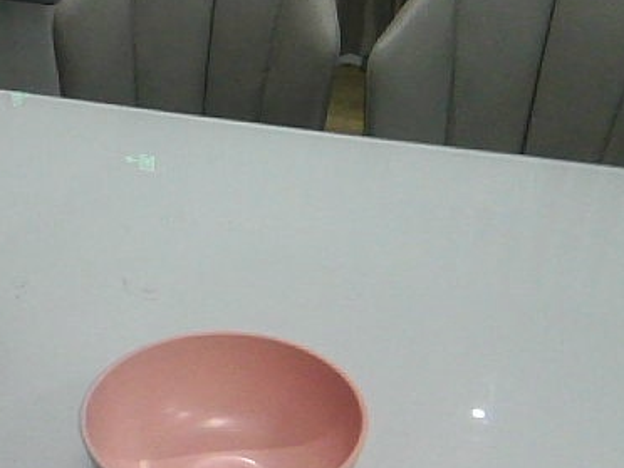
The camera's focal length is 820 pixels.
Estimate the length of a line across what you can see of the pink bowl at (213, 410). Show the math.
Real size ≈ 13.2 cm
Opposite edges: (81, 426), (366, 426)
Size in the image = 366 − 81 = 285 px
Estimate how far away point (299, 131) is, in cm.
90.5
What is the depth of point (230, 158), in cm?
83.1
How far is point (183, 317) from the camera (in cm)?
56.9
